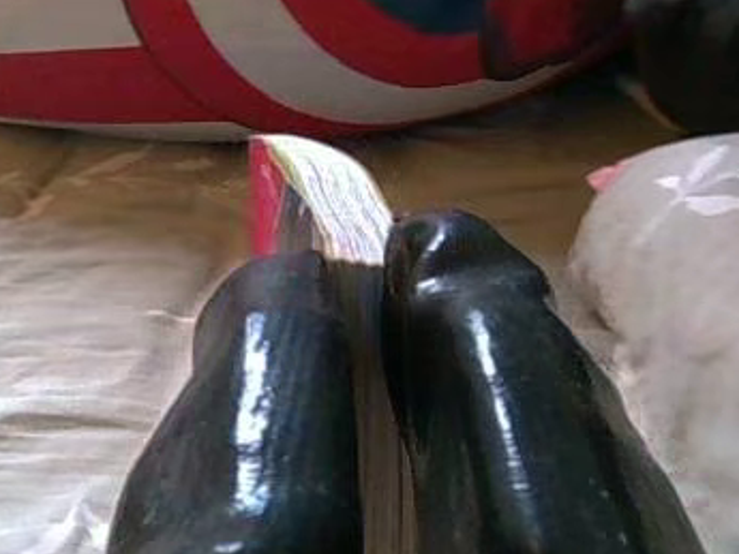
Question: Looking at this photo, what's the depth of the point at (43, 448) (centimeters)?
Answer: 45.2 centimetres.

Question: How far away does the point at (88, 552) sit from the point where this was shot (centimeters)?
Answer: 39.9 centimetres.

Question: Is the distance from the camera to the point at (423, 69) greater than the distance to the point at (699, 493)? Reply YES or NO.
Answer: YES.

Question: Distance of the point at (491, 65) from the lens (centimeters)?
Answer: 64.0 centimetres.

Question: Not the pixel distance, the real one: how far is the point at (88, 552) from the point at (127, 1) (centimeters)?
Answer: 38.8 centimetres.

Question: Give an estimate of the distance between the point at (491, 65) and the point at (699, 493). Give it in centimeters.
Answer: 36.0 centimetres.

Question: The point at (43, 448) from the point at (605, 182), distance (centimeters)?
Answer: 38.1 centimetres.

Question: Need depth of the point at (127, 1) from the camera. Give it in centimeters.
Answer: 60.1 centimetres.

